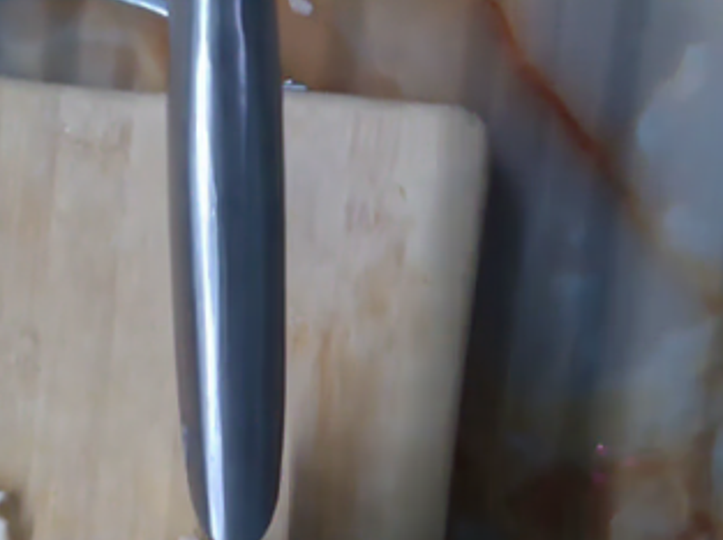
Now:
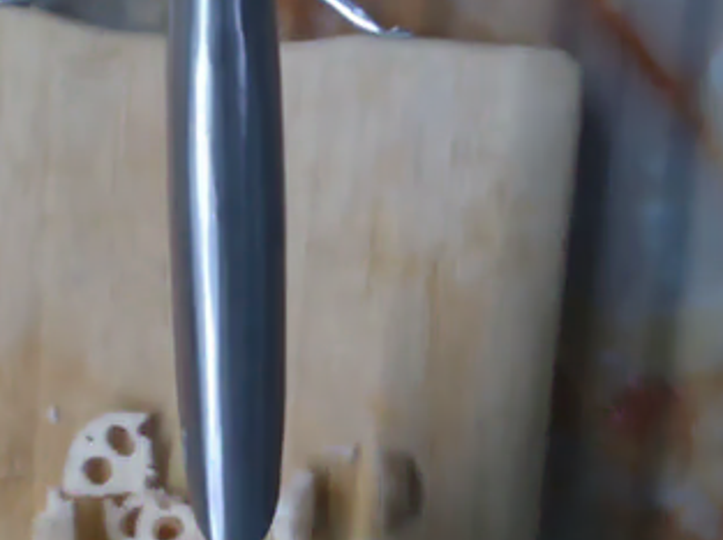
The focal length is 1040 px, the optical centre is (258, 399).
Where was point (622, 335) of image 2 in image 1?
[535, 417]
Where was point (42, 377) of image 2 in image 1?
out of view
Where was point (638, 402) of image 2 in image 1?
[552, 490]
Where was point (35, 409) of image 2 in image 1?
out of view
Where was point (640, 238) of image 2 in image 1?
[556, 312]
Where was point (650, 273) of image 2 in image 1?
[566, 350]
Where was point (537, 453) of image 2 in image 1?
out of view
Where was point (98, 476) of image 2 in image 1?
out of view
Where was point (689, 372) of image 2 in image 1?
[607, 459]
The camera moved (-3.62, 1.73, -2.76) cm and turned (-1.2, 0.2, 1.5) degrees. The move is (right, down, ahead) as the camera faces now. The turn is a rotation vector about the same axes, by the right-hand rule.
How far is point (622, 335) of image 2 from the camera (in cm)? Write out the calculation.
Same point in image 1: (535, 417)
Lens distortion: small
Without the rotation = (535, 417) rotated by (1.2, -0.2, -1.5) degrees = (531, 388)
Disparity in x = 531 − 622 = -91 px
Pixels from centre = 531 − 258 = 273 px
Depth = (focal length × move right − pixels from centre × move ahead) ÷ disparity = (1040 × (-3.62) − 273 × (-2.76)) ÷ (-91) = (-3764.8 − (-753.48)) ÷ (-91) = -3011.32 ÷ (-91) = 33.1 cm
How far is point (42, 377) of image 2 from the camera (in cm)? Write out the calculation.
Same point in image 1: out of view, so can't triangulate
Depth ≈ 32.0 cm
